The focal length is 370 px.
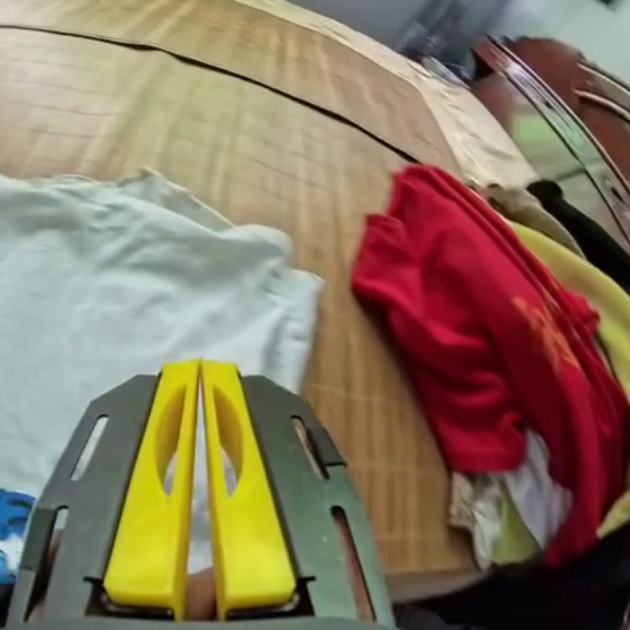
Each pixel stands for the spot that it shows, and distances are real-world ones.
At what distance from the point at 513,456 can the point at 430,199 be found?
17.30 inches

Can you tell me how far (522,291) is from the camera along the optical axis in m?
0.512

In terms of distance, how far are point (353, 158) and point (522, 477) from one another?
71.1 cm

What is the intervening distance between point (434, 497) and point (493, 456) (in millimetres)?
110

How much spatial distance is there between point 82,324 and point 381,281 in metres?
0.424

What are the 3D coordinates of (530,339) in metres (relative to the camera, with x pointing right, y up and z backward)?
(0.301, -0.021, -0.485)

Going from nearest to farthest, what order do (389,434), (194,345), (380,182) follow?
1. (194,345)
2. (389,434)
3. (380,182)

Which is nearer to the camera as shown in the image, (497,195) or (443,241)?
(443,241)

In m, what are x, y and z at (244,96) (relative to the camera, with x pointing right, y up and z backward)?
(-0.127, 0.496, -0.765)

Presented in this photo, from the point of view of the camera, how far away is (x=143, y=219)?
42.9cm

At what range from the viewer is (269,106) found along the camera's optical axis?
791 mm

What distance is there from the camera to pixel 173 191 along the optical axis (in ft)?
1.593

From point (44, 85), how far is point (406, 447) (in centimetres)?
88.1

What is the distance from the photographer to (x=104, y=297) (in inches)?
14.38

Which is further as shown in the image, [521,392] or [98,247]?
[521,392]

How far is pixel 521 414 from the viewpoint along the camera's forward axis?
0.520 metres

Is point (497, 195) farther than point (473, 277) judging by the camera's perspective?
Yes

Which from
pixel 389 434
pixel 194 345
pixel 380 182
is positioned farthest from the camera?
pixel 380 182

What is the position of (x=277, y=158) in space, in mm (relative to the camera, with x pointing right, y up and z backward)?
(-58, 299, -688)

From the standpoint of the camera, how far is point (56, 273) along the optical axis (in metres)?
0.346

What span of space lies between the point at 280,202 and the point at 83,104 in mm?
395

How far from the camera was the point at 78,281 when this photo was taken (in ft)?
1.173

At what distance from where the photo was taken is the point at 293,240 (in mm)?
588
